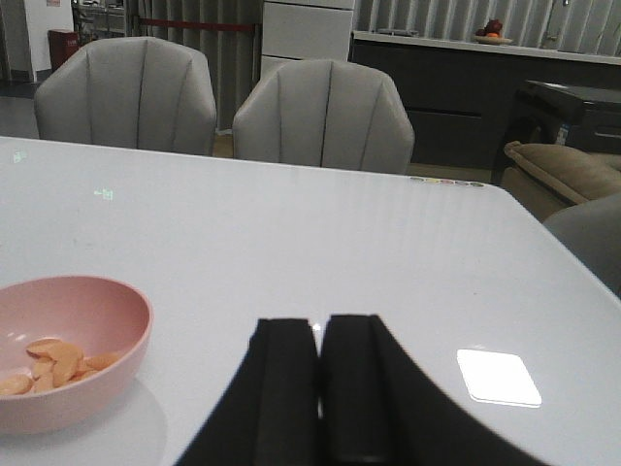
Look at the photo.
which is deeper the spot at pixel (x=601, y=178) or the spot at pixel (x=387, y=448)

the spot at pixel (x=601, y=178)

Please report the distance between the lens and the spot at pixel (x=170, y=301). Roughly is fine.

around 46 cm

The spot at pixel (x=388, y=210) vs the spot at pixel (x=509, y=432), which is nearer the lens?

the spot at pixel (x=509, y=432)

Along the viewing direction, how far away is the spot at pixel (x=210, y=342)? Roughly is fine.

around 41 cm

